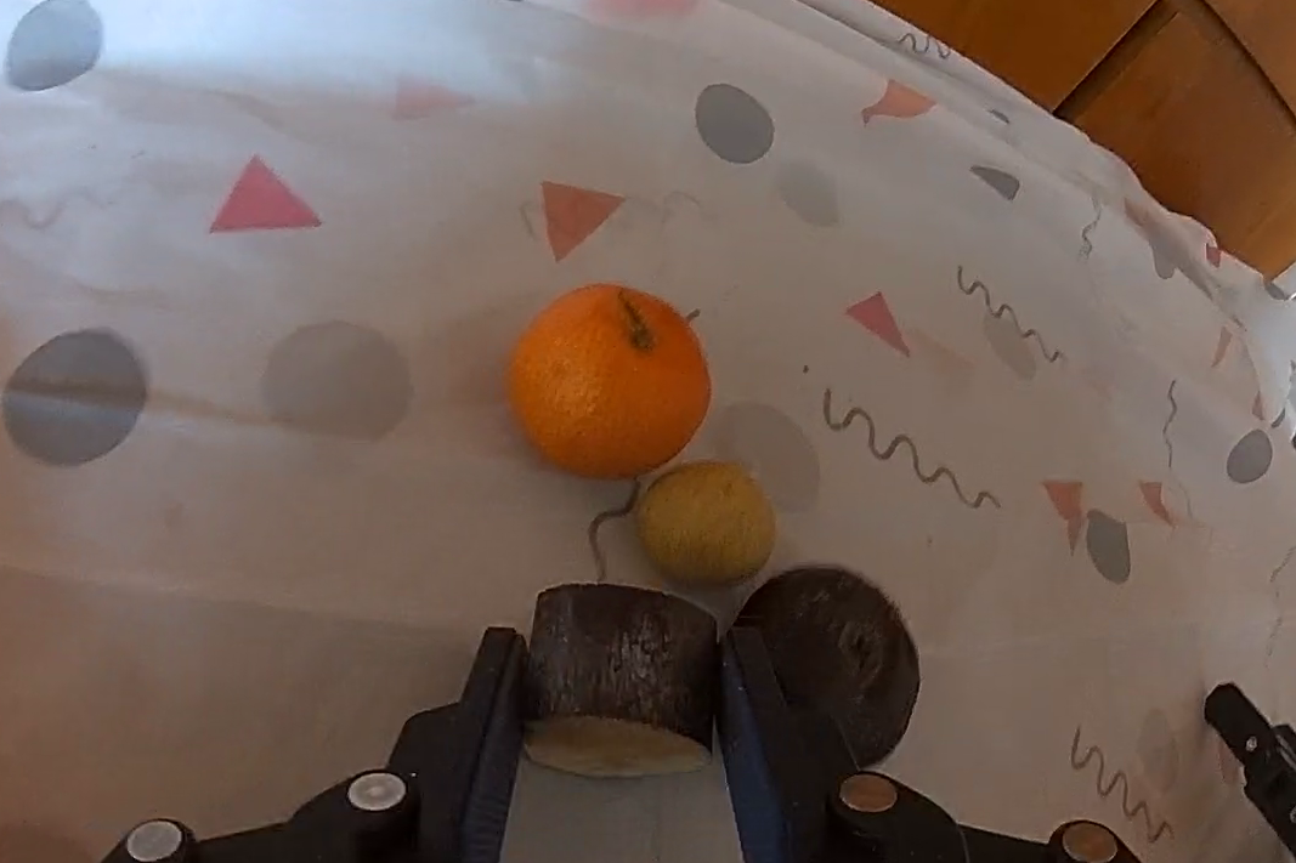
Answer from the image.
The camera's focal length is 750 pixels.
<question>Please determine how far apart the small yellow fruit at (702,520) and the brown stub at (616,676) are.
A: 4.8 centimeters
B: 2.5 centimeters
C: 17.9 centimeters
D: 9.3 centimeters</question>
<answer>A</answer>
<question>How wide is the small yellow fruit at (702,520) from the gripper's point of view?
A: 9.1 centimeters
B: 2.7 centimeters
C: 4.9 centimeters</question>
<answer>B</answer>
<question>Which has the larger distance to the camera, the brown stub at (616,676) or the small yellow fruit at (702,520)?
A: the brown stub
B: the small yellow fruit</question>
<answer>B</answer>
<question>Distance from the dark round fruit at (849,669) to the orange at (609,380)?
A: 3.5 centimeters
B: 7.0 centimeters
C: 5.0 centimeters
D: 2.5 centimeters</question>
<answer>B</answer>
